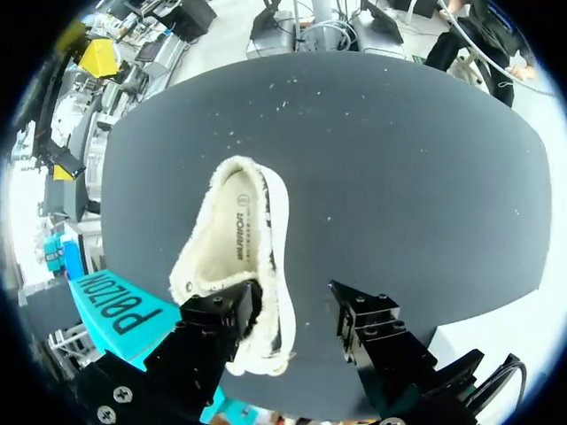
* **point-to-point distance the spot at column 427, row 160–the spot at column 318, row 300 (mm):** 209
* **distance camera to the spot at column 406, row 285 (mm):** 182
* **the spot at column 427, row 160 depth from viewpoint (mm):** 166
* **the spot at column 318, row 300 z distance from camera (mm):** 205
* **the spot at column 287, row 280 observed depth (mm):** 211
* **3D dist the spot at column 361, row 282 to the spot at column 287, row 280 (mm):** 86
* **the spot at column 361, row 282 camera range (mm):** 193
